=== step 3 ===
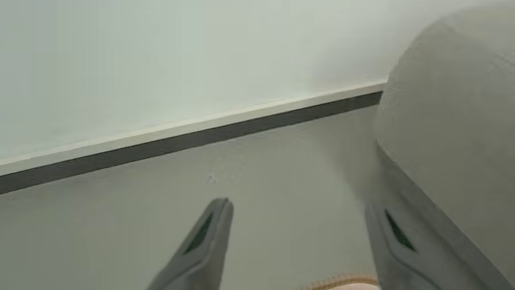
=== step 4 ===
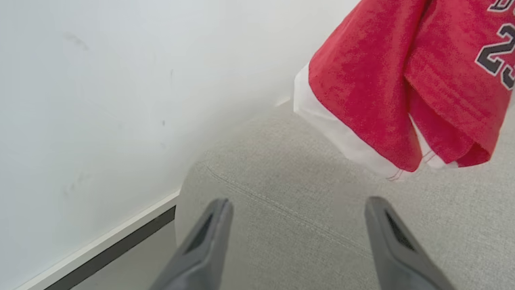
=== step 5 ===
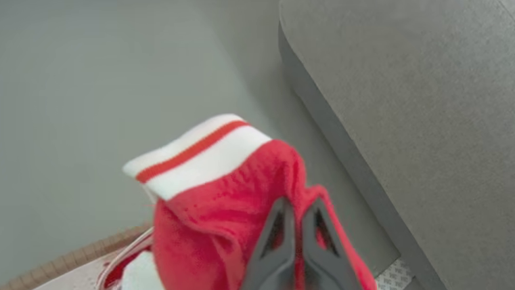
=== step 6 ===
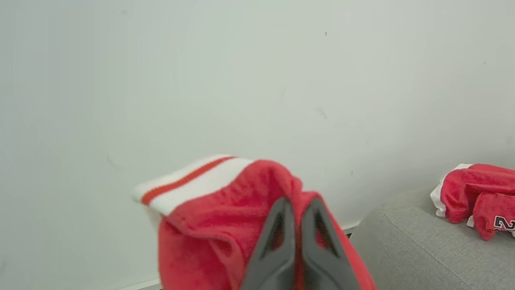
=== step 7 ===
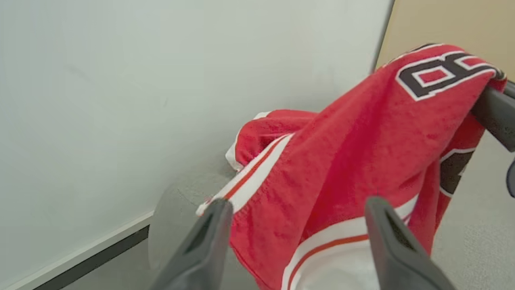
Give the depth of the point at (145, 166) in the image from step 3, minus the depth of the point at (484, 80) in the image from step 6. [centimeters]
-22.7 cm

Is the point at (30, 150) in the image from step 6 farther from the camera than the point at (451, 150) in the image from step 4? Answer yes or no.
yes

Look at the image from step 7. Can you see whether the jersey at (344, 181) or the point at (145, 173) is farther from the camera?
the point at (145, 173)

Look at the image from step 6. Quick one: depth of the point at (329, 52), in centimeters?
about 69.3 cm

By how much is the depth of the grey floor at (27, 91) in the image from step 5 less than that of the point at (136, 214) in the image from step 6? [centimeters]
19.5 cm

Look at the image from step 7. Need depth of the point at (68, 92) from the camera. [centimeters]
about 58.8 cm

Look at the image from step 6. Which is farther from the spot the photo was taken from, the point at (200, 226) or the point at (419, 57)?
the point at (419, 57)

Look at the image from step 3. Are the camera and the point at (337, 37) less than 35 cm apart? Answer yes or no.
no

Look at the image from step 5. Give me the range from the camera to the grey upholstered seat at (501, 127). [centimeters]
about 29.7 cm

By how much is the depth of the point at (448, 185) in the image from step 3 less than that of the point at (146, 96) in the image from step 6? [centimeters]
12.5 cm

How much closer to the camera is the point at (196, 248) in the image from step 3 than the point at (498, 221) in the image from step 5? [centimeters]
21.7 cm

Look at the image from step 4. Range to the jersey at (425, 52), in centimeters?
about 22.1 cm

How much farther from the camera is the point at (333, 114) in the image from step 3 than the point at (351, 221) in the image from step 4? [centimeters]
46.8 cm

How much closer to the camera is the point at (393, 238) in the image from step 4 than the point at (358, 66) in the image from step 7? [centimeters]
144.9 cm

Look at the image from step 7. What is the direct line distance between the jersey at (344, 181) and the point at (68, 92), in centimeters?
about 54.2 cm

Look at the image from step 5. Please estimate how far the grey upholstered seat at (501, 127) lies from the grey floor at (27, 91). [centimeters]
about 56.8 cm

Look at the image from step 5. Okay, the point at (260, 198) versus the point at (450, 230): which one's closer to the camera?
the point at (260, 198)

